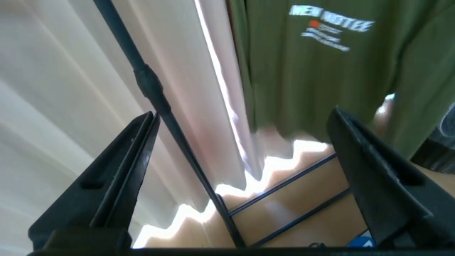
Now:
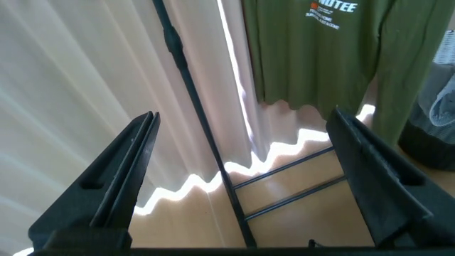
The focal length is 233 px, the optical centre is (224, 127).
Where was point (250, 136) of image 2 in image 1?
[244, 159]
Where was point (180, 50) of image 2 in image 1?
[159, 94]
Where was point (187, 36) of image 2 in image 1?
[163, 61]
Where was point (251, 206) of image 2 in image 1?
[251, 233]
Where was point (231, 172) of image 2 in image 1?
[225, 195]
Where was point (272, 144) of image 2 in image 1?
[266, 159]
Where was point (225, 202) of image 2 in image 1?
[222, 231]
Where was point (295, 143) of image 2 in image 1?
[291, 157]
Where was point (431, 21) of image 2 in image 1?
out of view
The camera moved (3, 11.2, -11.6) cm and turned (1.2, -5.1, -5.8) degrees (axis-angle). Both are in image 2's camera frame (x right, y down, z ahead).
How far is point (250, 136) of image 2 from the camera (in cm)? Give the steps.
Match in image 1: (244, 159)
Lens distortion: small
Corrected for the turn = (244, 159) rotated by (-1.2, 5.1, 5.8) degrees = (262, 167)
Parallax in y = 167 − 136 = 31 px
Pixels from centre = 167 − 127 = 40 px
Depth = (focal length × move down − pixels from centre × move ahead) ÷ parallax = (233 × 11.2 − 40 × (-11.6)) ÷ 31 = (2609.6 − (-464)) ÷ 31 = 3073.6 ÷ 31 = 99.1 cm
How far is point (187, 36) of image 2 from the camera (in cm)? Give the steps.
Match in image 1: (163, 61)
Lens distortion: small
Corrected for the turn = (163, 61) rotated by (-1.2, 5.1, 5.8) degrees = (191, 63)
Parallax in y = 63 − 36 = 27 px
Pixels from centre = 63 − 127 = -64 px
Depth = (focal length × move down − pixels from centre × move ahead) ÷ parallax = (233 × 11.2 − (-64) × (-11.6)) ÷ 27 = (2609.6 − 742.4) ÷ 27 = 1867.2 ÷ 27 = 69.2 cm
